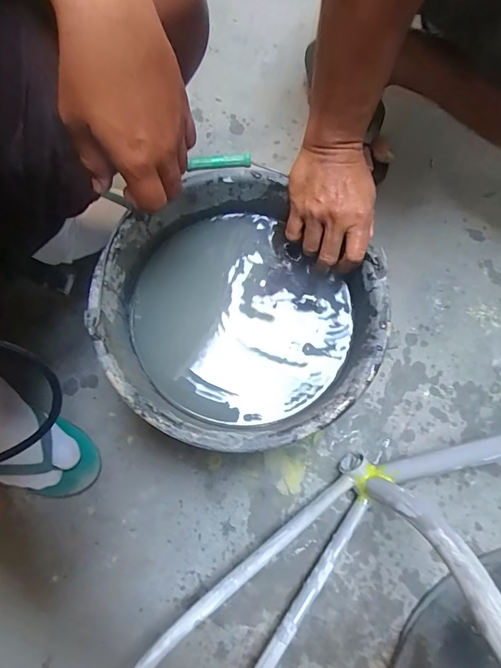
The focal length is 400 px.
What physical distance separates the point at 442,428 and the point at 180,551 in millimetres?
418

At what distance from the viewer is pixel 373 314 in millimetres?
425

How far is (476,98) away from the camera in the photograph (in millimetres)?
497

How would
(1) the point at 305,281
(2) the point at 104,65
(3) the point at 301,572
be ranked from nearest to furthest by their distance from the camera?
(2) the point at 104,65 < (1) the point at 305,281 < (3) the point at 301,572

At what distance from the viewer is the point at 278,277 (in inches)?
19.76

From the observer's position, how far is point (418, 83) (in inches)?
22.03

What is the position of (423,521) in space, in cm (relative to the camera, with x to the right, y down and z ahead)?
(18.1, 19.7, 41.5)

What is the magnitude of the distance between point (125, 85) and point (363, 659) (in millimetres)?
684

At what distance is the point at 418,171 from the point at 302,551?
634 millimetres

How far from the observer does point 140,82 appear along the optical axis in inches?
10.50

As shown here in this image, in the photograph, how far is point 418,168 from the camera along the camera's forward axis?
2.234 ft

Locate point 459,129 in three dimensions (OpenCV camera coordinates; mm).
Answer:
(352, -345, 667)

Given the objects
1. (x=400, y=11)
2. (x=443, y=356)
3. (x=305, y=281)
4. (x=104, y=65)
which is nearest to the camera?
(x=104, y=65)

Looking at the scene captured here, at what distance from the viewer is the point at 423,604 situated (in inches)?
20.86

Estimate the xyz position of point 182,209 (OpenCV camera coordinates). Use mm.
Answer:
(-82, -150, 476)

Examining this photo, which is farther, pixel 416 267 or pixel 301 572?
pixel 416 267

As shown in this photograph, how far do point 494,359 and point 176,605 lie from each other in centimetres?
58.3

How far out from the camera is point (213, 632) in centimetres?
52.1

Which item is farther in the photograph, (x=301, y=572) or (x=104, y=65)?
(x=301, y=572)

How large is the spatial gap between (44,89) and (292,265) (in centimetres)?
30.5

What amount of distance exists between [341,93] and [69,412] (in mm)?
546

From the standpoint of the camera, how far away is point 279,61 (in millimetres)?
762

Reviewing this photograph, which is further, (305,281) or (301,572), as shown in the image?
(301,572)
